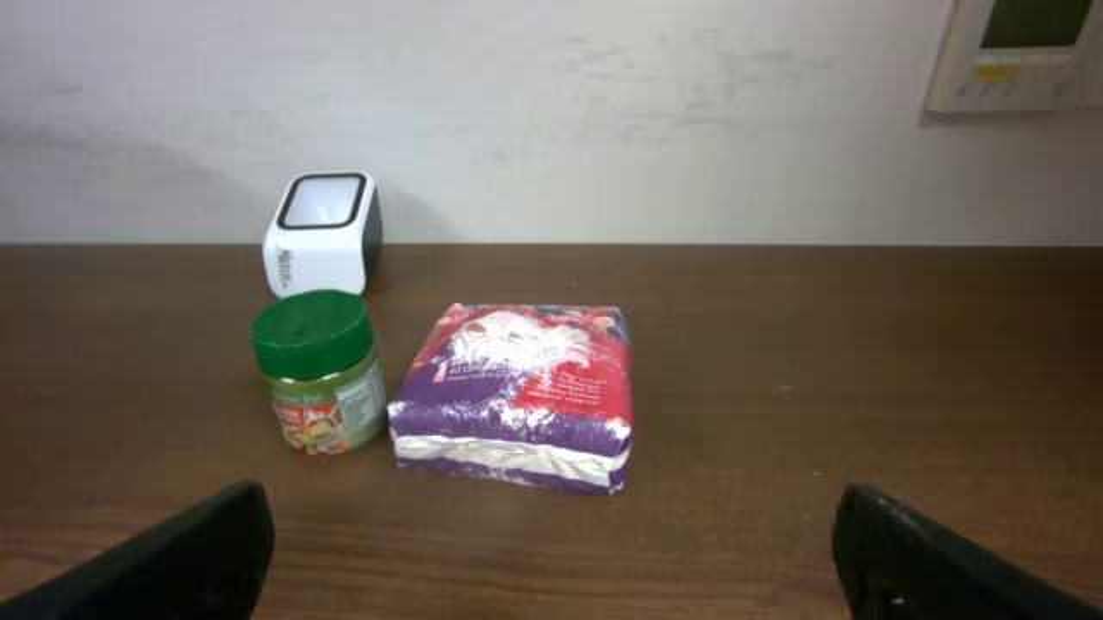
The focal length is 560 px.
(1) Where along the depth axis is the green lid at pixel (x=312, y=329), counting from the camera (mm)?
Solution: Approx. 312 mm
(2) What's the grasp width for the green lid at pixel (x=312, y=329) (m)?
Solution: Approx. 0.062 m
